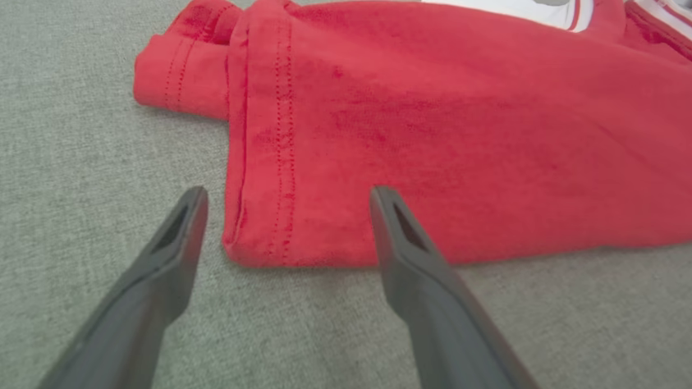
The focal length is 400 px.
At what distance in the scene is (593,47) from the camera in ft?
0.608

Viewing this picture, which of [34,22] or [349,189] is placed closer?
[349,189]

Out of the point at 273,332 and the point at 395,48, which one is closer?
the point at 273,332

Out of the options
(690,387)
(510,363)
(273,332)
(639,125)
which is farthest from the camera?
(639,125)

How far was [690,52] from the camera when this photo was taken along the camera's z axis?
283mm

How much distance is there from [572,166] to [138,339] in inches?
6.21

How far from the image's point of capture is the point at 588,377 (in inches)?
5.24

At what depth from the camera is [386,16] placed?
0.183 metres

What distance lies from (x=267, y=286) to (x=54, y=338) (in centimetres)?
6.1

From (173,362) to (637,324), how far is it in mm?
155

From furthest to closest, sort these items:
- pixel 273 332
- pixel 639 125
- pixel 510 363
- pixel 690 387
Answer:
pixel 639 125 → pixel 690 387 → pixel 273 332 → pixel 510 363

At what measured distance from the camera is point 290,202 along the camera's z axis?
0.423 feet

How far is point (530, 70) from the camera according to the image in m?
0.167

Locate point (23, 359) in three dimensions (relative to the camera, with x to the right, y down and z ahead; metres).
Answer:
(-0.084, 0.044, 0.090)

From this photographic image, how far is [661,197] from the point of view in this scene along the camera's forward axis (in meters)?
0.175

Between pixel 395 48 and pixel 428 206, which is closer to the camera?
pixel 428 206

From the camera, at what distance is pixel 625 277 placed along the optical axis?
164mm

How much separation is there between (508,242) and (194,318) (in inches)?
4.36

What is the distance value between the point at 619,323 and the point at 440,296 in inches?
4.25

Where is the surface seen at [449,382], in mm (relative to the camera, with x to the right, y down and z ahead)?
(16, 30, 66)

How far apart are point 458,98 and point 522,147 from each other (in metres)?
0.030

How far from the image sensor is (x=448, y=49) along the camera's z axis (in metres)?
0.174

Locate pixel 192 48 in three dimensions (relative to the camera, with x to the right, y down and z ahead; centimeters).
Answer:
(-6.4, -6.1, 15.6)
